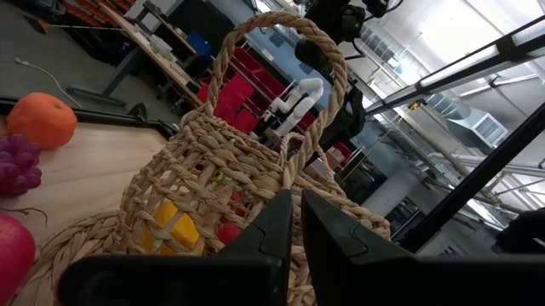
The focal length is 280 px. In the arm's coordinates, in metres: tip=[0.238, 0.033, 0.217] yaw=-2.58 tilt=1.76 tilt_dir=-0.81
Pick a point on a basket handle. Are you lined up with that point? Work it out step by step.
Basket handle: at (264, 20)
Going straight down, the gripper lands: below the picture
Gap right in the picture ≈ -0.097 m
Gap up in the picture ≈ 0.114 m
Picture right, in the arm's axes = (cos(yaw), sin(yaw)) = (cos(-2.58), sin(-2.58)) = (-0.846, -0.533)
Picture up, in the arm's axes = (-sin(yaw), cos(yaw)) = (0.533, -0.846)
Move = gap right × picture right + gap up × picture up = -0.097 × (-0.846, -0.533) + 0.114 × (0.533, -0.846) = (0.143, -0.045) m
Goal = tip + move = (0.238, 0.033) + (0.143, -0.045) = (0.381, -0.012) m
Distance to move = √(0.143² + (-0.045)²) = 0.150 m
Lined up (within 0.02 m)? 0.150 ≥ 0.02, so no
